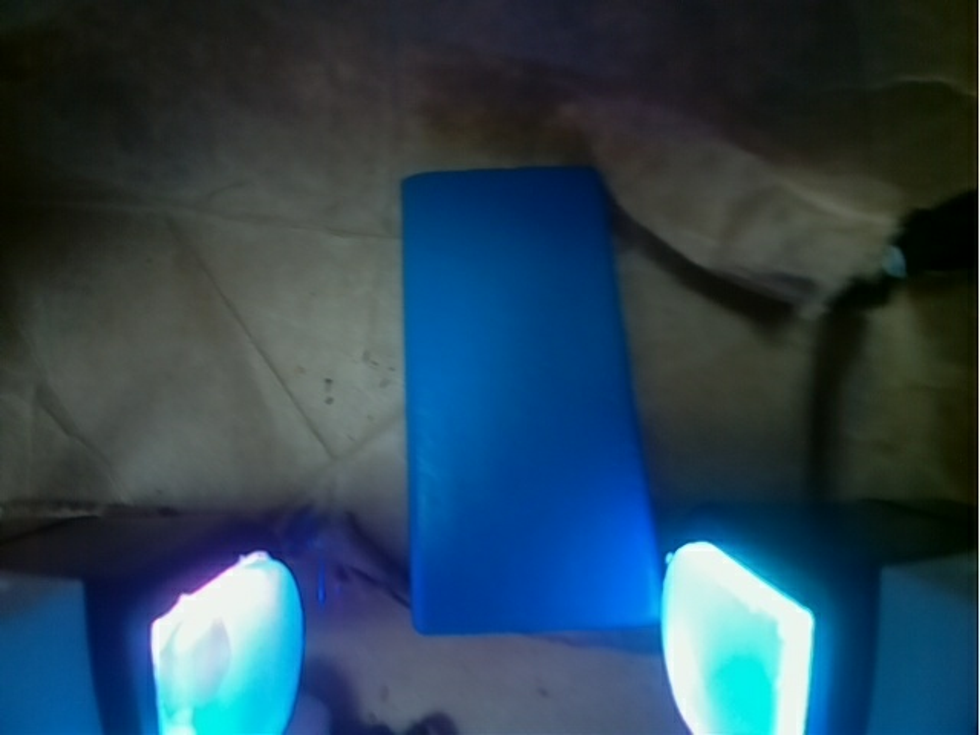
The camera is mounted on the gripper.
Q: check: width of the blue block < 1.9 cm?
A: no
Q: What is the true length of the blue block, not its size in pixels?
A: 6.1 cm
